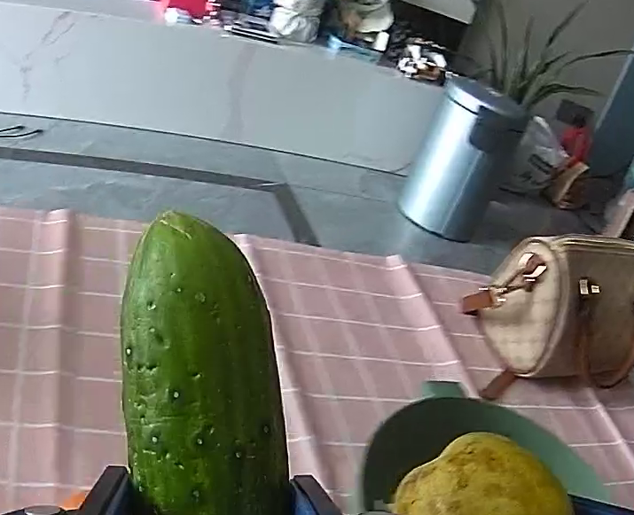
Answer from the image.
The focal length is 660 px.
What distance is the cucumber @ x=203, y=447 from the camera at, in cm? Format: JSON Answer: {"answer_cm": 12.1}
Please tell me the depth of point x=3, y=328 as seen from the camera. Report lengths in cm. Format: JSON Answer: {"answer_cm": 42.5}
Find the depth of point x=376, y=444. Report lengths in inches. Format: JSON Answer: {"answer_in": 14.0}
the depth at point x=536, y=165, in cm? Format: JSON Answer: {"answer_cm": 223.5}
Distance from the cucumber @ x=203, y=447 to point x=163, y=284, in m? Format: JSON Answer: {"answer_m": 0.033}
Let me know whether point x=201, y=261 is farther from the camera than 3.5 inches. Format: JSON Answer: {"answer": true}
